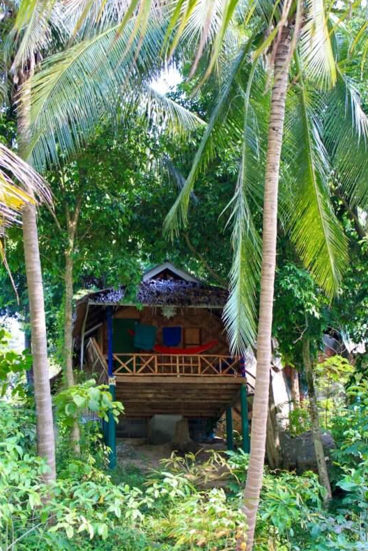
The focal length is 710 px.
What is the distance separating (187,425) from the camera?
58.5 ft

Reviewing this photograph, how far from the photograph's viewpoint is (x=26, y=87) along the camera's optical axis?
8.46 metres

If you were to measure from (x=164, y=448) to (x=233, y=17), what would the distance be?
11601mm

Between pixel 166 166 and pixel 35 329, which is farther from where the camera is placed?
pixel 166 166

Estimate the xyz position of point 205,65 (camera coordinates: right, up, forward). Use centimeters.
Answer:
(31, 303, 1026)

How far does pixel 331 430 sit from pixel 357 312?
7.14ft

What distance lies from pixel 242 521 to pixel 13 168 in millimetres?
4990

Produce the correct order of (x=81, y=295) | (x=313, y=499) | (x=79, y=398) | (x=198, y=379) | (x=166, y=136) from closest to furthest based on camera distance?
(x=79, y=398), (x=313, y=499), (x=166, y=136), (x=198, y=379), (x=81, y=295)

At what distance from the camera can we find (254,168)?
9.35 meters

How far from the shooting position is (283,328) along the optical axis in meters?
12.3

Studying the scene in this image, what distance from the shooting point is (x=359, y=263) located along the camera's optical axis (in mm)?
12298

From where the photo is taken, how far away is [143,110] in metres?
11.3

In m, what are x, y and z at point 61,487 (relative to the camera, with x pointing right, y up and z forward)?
(-1.18, -2.04, 6.82)

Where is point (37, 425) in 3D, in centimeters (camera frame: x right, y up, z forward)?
(-175, -179, 849)

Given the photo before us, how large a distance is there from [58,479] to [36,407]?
0.90 m

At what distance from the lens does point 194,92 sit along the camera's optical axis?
2368mm

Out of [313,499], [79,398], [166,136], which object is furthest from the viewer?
[166,136]

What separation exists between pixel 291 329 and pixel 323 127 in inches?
151

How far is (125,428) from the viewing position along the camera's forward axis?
19767mm

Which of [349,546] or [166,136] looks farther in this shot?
[166,136]

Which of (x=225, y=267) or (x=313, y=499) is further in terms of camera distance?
(x=225, y=267)

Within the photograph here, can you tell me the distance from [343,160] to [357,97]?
0.96m

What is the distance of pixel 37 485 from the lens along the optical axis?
671 centimetres
